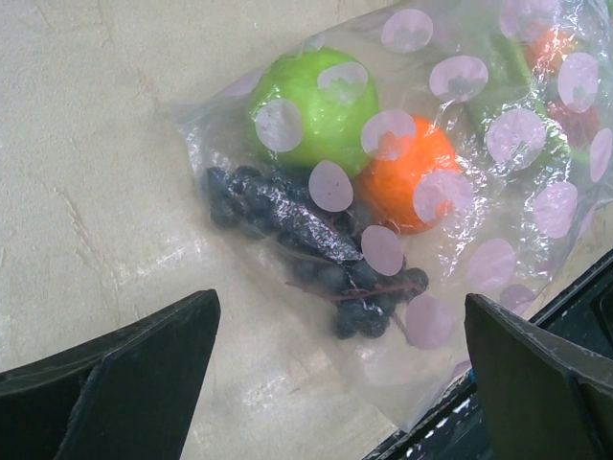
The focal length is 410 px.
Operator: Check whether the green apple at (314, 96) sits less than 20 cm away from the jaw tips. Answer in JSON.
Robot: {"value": true}
